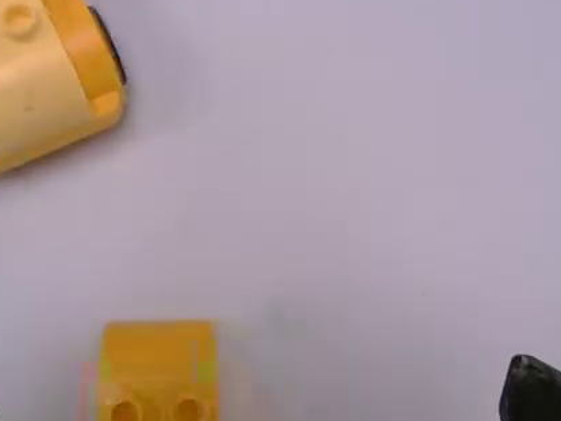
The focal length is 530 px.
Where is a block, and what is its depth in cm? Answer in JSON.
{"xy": [156, 413], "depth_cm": 13.0}
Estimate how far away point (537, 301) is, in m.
0.18
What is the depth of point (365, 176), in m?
0.18
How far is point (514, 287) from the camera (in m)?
0.18
